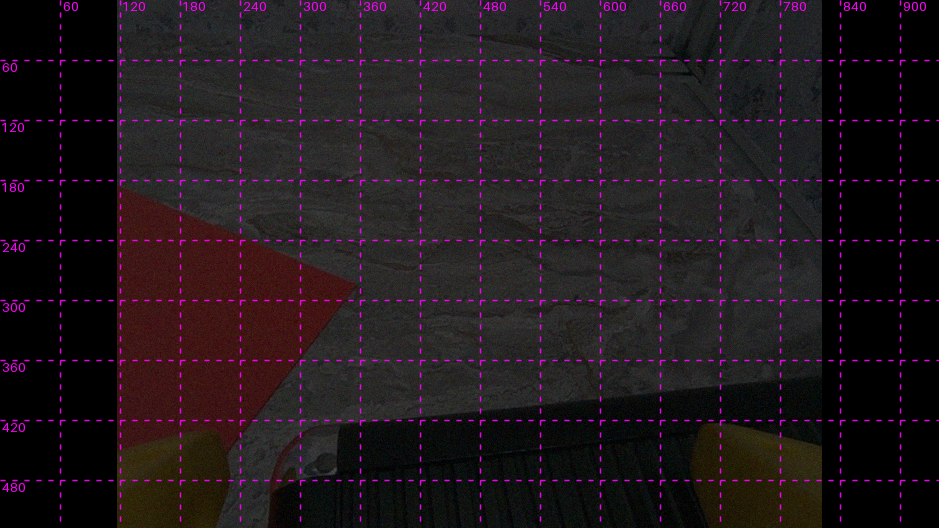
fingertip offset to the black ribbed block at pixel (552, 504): right by 1.8 centimeters / down by 1.2 centimeters / back by 0.3 centimeters
